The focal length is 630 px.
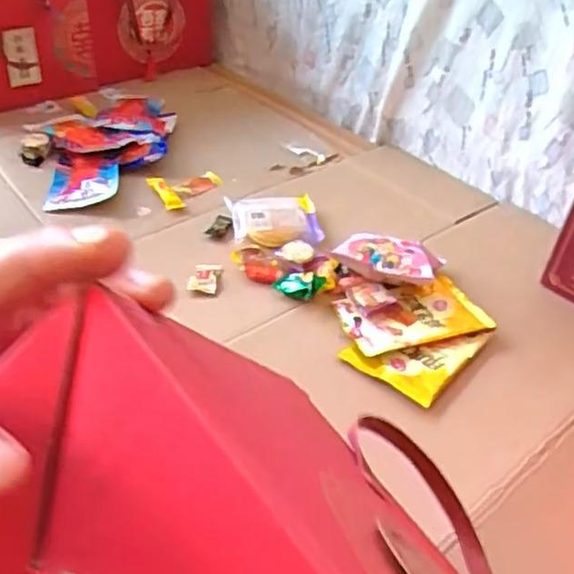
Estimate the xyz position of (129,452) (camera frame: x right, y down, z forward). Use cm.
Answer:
(-3.9, 4.1, 15.6)

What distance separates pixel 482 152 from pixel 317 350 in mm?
462

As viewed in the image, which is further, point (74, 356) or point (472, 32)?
point (472, 32)

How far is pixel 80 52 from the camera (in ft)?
3.65

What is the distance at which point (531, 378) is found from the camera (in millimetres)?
646

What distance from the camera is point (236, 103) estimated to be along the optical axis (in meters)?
1.19

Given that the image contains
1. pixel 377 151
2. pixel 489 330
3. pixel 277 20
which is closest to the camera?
pixel 489 330

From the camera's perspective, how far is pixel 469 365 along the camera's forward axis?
0.65 metres

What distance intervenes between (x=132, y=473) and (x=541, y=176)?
83.8 cm

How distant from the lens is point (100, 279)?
16.7 centimetres

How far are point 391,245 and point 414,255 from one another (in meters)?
0.03

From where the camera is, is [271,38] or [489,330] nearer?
[489,330]

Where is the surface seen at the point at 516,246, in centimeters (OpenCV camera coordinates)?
(30.3, -5.4, 83.1)

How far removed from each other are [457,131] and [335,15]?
31.1 centimetres

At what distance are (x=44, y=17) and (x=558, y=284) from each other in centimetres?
87.7

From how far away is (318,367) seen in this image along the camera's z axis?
2.096 ft

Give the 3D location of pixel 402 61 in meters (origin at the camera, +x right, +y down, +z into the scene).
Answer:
(0.178, -0.346, 0.960)

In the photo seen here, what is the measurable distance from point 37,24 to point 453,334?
0.83m

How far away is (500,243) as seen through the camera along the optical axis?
0.84m

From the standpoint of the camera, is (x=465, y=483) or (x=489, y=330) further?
(x=489, y=330)

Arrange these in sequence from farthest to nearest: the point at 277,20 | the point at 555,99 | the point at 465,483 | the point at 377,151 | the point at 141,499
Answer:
the point at 277,20 > the point at 377,151 > the point at 555,99 > the point at 465,483 > the point at 141,499

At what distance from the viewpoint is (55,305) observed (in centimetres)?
17.0

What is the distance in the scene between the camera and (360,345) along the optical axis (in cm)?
65.9
